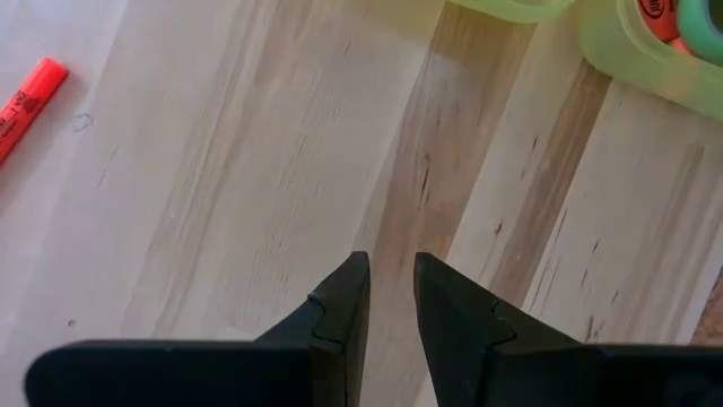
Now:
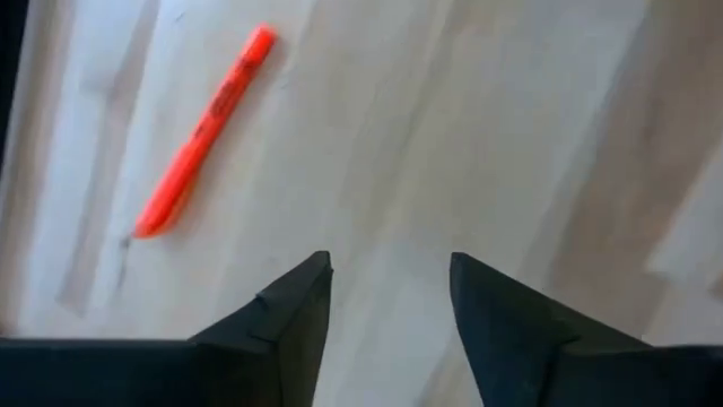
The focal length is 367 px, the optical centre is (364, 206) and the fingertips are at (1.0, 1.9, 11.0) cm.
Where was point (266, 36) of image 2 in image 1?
[54, 71]
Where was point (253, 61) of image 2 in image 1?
[38, 98]
